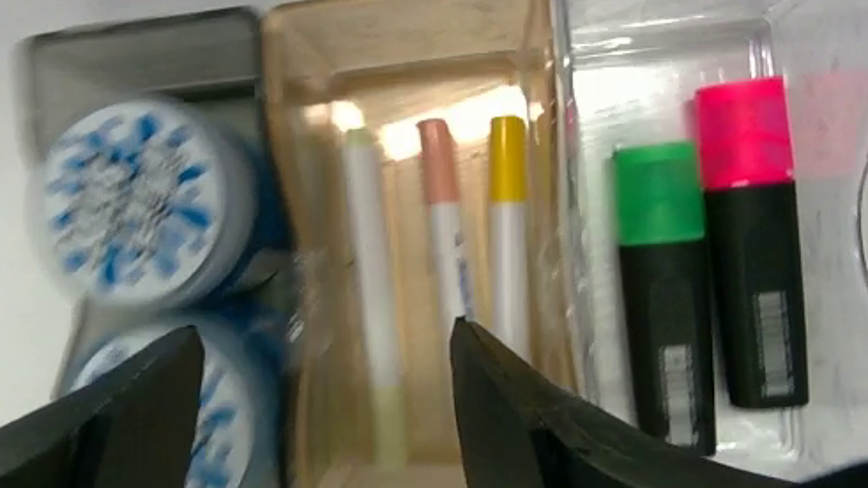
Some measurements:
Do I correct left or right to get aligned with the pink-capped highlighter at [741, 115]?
right
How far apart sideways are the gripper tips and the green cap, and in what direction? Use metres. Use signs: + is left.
-0.105
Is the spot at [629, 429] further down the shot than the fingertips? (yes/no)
Yes
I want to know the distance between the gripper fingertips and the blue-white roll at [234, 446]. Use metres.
0.063
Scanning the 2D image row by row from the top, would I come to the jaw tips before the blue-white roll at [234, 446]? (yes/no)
Yes
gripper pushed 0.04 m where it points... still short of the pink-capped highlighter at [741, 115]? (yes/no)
Yes
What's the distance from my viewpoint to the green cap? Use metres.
0.223
